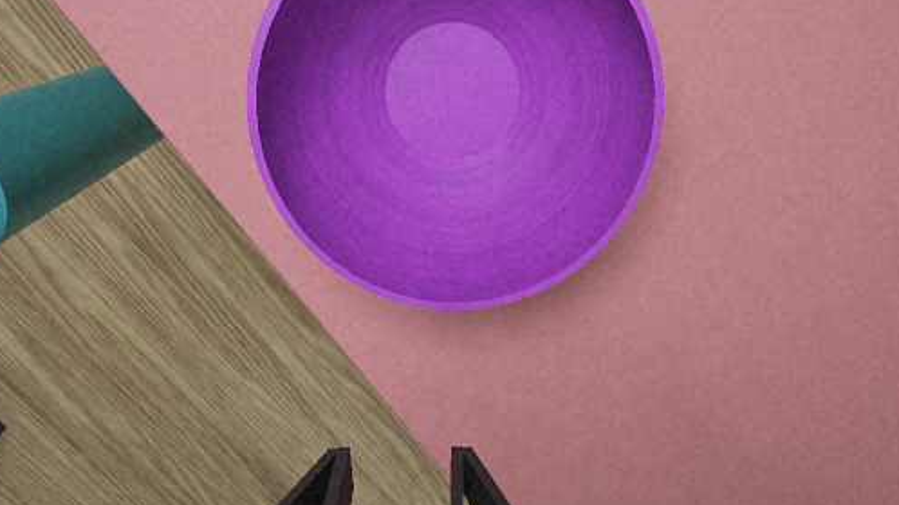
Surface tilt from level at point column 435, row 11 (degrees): 35
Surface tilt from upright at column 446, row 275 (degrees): 16
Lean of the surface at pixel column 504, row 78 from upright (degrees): 90
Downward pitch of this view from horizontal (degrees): 69
